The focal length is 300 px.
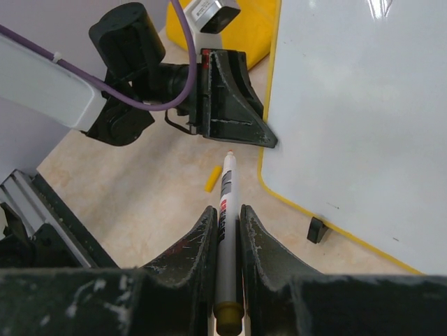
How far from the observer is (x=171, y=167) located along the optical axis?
507 millimetres

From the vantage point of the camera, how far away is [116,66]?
349mm

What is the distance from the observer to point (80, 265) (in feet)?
1.585

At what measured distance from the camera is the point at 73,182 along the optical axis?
594 millimetres

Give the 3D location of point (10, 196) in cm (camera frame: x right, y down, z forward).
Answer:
(-44.6, 5.9, 65.0)

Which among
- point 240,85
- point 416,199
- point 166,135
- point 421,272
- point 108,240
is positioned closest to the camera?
point 416,199

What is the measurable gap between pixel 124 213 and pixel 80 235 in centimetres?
9.7

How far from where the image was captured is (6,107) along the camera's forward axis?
24.54 inches

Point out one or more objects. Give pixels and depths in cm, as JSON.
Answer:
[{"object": "marker", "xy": [229, 175], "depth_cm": 17.9}]

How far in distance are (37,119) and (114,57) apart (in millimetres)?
441

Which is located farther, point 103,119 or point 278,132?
point 103,119

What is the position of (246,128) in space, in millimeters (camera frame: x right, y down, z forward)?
(26, -45, 341)

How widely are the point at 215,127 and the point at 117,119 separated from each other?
4.78 inches

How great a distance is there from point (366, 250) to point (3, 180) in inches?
29.11

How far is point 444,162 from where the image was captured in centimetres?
23.5

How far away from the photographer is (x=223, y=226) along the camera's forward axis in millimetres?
129

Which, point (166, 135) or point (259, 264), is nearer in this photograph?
point (259, 264)

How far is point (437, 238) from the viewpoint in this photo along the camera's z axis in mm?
264
